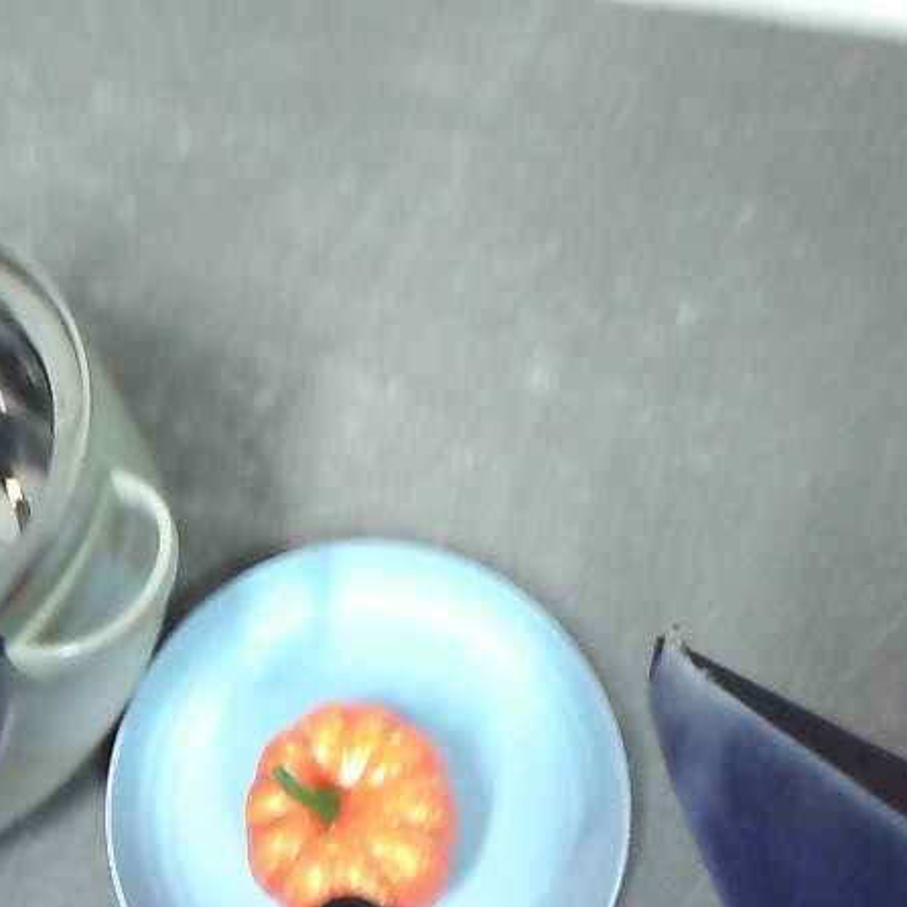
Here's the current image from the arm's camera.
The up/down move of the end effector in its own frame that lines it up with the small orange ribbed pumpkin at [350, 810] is 6 inches down.
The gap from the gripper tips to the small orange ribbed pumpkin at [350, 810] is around 8 inches.
